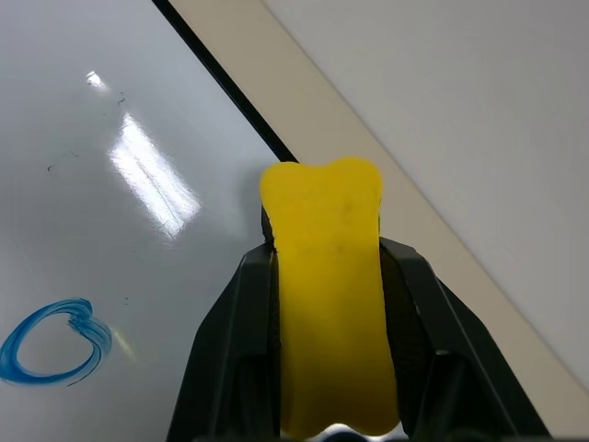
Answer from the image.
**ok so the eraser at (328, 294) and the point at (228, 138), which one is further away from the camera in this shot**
point at (228, 138)

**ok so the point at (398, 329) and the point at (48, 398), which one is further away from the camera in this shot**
point at (48, 398)

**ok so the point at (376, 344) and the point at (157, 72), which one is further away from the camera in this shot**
point at (157, 72)

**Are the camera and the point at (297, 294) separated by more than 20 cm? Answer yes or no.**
No.

